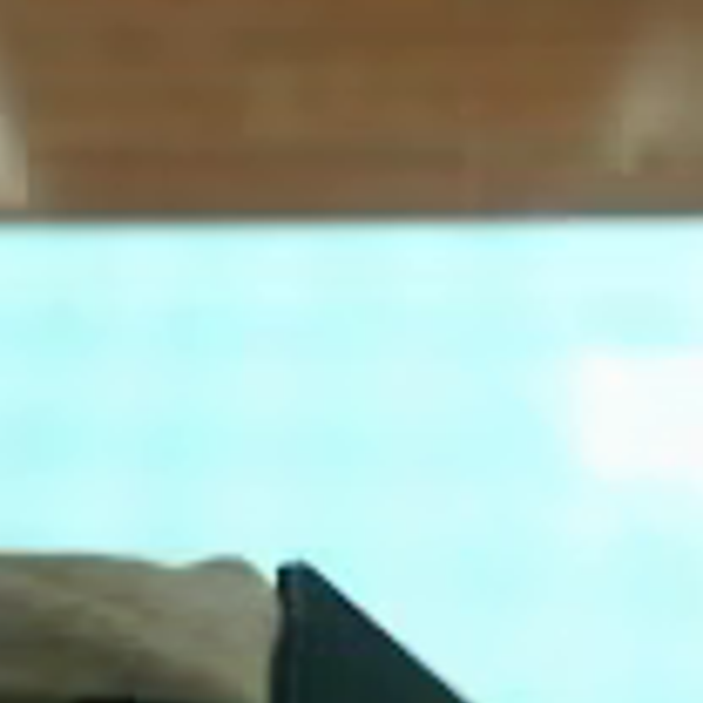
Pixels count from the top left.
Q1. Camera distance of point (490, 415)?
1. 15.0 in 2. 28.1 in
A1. 2

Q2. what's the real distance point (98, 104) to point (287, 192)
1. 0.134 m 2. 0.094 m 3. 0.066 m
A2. 1

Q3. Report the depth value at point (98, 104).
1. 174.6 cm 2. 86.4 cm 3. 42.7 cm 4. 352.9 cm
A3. 2

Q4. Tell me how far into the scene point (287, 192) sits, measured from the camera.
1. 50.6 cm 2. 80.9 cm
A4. 2

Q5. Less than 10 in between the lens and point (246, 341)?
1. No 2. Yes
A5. 1

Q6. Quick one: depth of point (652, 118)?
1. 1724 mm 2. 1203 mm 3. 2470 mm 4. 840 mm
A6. 4

